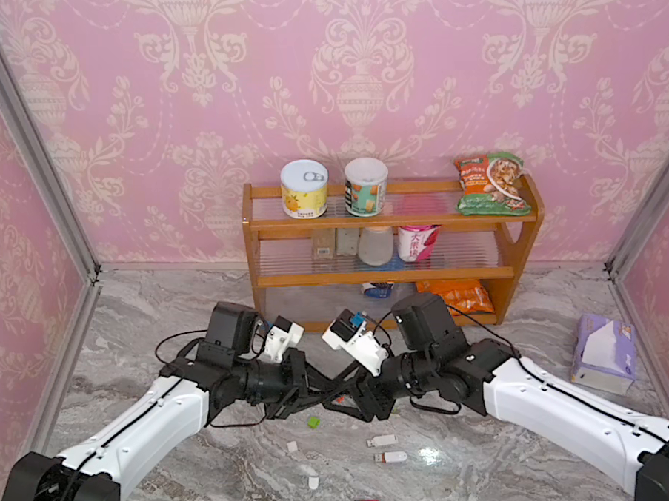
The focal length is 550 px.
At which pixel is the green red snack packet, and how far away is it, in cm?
(491, 186), 88.6 cm
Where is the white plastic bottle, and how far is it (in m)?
(376, 243), 1.004 m
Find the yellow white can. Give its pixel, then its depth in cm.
(304, 183), 87.0 cm
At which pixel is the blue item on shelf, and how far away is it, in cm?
(379, 291), 112.6 cm
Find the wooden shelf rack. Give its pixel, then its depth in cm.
(307, 272), 104.7 cm
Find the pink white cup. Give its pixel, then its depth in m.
(416, 243), 0.980 m
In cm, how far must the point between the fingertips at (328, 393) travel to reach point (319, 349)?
9.5
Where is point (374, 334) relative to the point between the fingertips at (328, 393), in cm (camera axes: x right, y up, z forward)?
6.1, 8.9, -7.8
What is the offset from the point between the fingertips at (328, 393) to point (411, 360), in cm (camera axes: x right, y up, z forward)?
10.8, 5.7, -9.4
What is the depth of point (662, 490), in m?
0.443
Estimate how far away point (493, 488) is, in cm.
90.8
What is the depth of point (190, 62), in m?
0.909
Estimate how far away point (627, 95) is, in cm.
95.3
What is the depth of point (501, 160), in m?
0.923
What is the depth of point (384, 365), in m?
0.746
